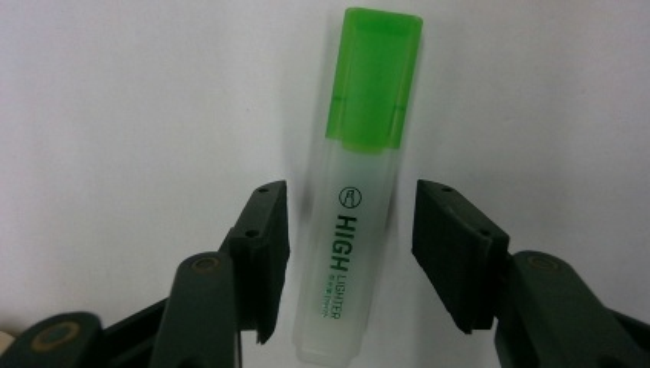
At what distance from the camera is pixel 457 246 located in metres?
0.075

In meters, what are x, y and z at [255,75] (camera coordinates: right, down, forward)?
(-0.025, -0.038, 0.116)

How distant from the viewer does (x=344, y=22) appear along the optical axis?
0.339ft

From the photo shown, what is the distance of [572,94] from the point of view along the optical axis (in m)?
0.110

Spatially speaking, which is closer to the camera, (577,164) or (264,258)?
(264,258)

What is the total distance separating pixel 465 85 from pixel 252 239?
88mm

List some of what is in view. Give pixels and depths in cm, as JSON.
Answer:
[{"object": "highlighter", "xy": [348, 253], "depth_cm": 11.2}]

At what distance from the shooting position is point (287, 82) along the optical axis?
11.6cm

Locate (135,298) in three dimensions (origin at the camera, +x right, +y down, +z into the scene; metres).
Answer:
(-0.078, 0.047, 0.136)

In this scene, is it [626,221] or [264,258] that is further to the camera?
[626,221]

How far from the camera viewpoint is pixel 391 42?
0.331 ft

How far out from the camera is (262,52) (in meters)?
0.115

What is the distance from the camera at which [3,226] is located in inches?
5.31

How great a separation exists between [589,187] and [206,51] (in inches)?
5.58

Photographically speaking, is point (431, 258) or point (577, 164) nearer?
point (431, 258)

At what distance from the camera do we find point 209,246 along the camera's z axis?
12.9cm

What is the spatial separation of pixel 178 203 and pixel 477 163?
4.36 inches
